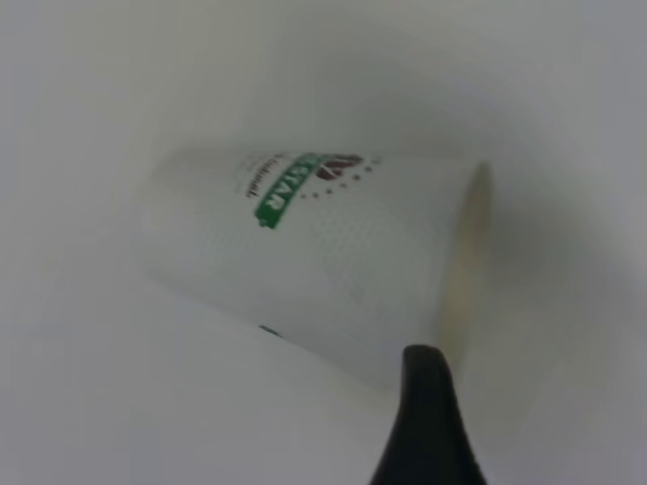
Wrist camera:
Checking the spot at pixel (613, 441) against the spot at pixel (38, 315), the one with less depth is the spot at pixel (613, 441).
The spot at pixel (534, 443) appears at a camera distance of 26.5 centimetres.
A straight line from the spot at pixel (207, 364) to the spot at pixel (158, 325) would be 3.2 centimetres long.
